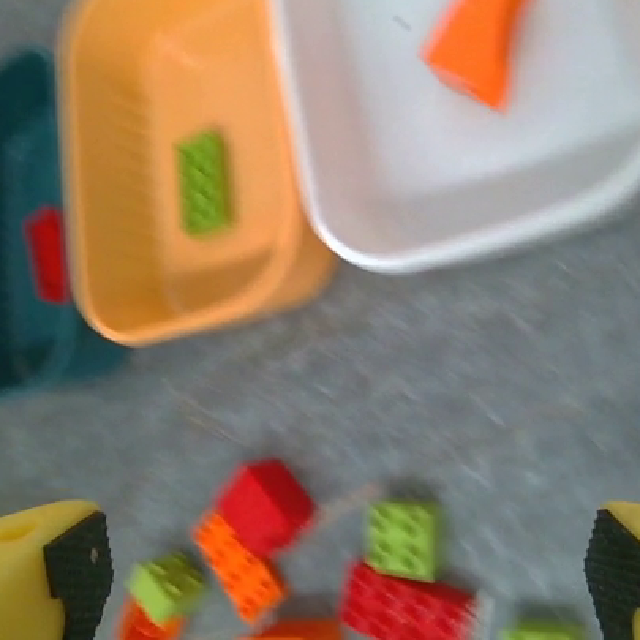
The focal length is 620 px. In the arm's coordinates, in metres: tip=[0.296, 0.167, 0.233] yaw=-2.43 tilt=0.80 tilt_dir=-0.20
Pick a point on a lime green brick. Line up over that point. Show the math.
Lime green brick: at (403, 530)
Going straight down, the gripper lands at: (603, 436)
Gap right in the image ≈ -0.089 m
Gap up in the image ≈ -0.046 m
Image right, in the arm's axes = (cos(yaw), sin(yaw)) = (cos(-2.43), sin(-2.43)) = (-0.757, -0.653)
Image up, in the arm's axes = (-sin(yaw), cos(yaw)) = (0.653, -0.757)
Move = gap right × image right + gap up × image up = -0.089 × (-0.757, -0.653) + (-0.046) × (0.653, -0.757) = (0.037, 0.093) m
Goal = tip + move = (0.296, 0.167) + (0.037, 0.093) = (0.333, 0.260) m
Distance to move = √(0.037² + 0.093²) = 0.100 m
Lined up before the move (within 0.02 m)? 0.100 ≥ 0.02, so no
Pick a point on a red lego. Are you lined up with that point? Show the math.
Red lego: at (266, 506)
Going straight down, the gripper lands at: (603, 436)
Gap right in the image ≈ -0.163 m
Gap up in the image ≈ -0.040 m
Image right, in the arm's axes = (cos(yaw), sin(yaw)) = (cos(-2.43), sin(-2.43)) = (-0.757, -0.653)
Image up, in the arm's axes = (-sin(yaw), cos(yaw)) = (0.653, -0.757)
Move = gap right × image right + gap up × image up = -0.163 × (-0.757, -0.653) + (-0.040) × (0.653, -0.757) = (0.097, 0.137) m
Goal = tip + move = (0.296, 0.167) + (0.097, 0.137) = (0.393, 0.304) m
Distance to move = √(0.097² + 0.137²) = 0.168 m
Lined up (within 0.02 m)? 0.168 ≥ 0.02, so no
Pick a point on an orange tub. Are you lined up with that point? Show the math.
Orange tub: at (168, 57)
Going straight down, the gripper lands at: (603, 436)
Gap right in the image ≈ -0.270 m
Gap up in the image ≈ 0.252 m
Image right, in the arm's axes = (cos(yaw), sin(yaw)) = (cos(-2.43), sin(-2.43)) = (-0.757, -0.653)
Image up, in the arm's axes = (-sin(yaw), cos(yaw)) = (0.653, -0.757)
Move = gap right × image right + gap up × image up = -0.270 × (-0.757, -0.653) + 0.252 × (0.653, -0.757) = (0.369, -0.014) m
Goal = tip + move = (0.296, 0.167) + (0.369, -0.014) = (0.665, 0.153) m
Distance to move = √(0.369² + (-0.014)²) = 0.369 m
Lined up (within 0.02 m)? 0.369 ≥ 0.02, so no
